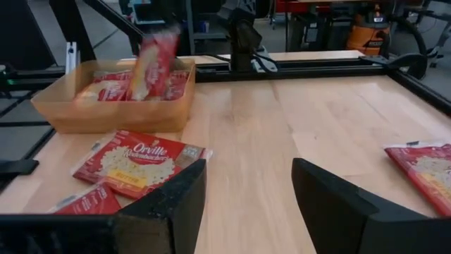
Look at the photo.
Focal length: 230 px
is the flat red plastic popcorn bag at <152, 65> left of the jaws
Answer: yes
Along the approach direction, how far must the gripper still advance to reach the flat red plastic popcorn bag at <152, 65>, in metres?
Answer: about 0.325 m
